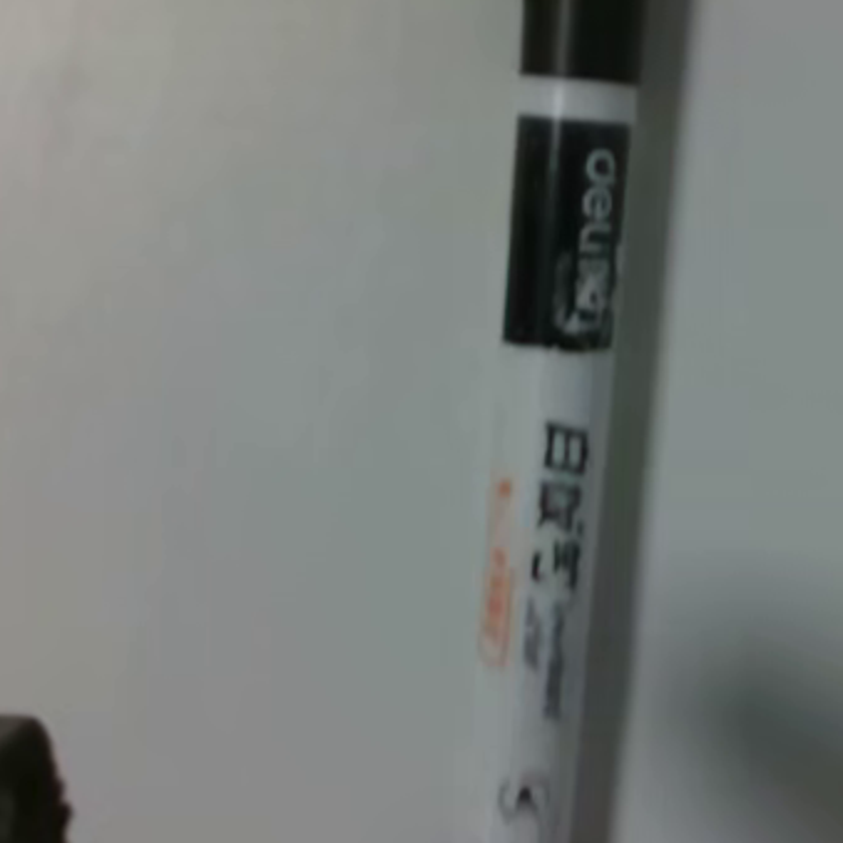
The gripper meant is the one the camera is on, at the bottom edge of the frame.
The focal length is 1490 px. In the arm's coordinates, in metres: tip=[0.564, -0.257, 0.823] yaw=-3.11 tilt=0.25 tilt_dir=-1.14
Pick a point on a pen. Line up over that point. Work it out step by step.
Pen: at (563, 404)
Spot straight below the gripper: (678, 563)
Offset right in the picture ≈ -0.013 m
Offset up in the picture ≈ 0.024 m
Picture right, in the arm's axes = (cos(yaw), sin(yaw)) = (cos(-3.11), sin(-3.11)) = (-1.000, -0.032)
Picture up, in the arm's axes = (-sin(yaw), cos(yaw)) = (0.032, -1.000)
Move = offset right × picture right + offset up × picture up = -0.013 × (-1.000, -0.032) + 0.024 × (0.032, -1.000) = (0.014, -0.024) m
Target = tip + move = (0.564, -0.257) + (0.014, -0.024) = (0.578, -0.281) m
Distance to move = √(0.014² + (-0.024)²) = 0.028 m
Lined up to begin with (within 0.02 m)? 0.028 ≥ 0.02, so no
